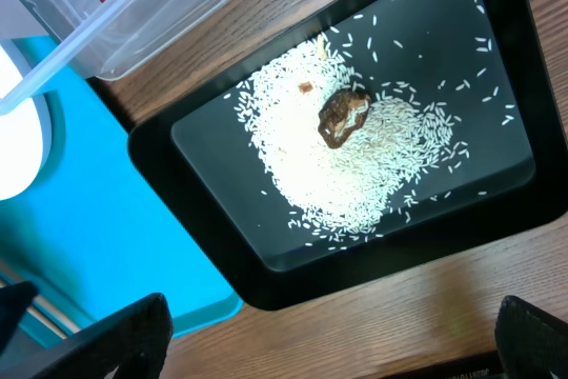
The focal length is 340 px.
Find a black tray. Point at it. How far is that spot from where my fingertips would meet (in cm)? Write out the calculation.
Where the fingertips would meet: pixel (330, 313), depth: about 9.5 cm
Black tray: pixel (206, 179), depth: about 29.2 cm
Ahead = object depth - fingertip depth = 29.2 - 9.5 = 19.7 cm
Right of the fingertips: about -10.7 cm
Down from the fingertips: about -4.2 cm
Total distance = sqrt(ahead^2 + right^2 + down^2) = sqrt(19.7^2 + (-10.7)^2 + (-4.2)^2) = 22.8 cm
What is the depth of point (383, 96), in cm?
24.1
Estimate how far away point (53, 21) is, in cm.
23.5
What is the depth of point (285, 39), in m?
0.230
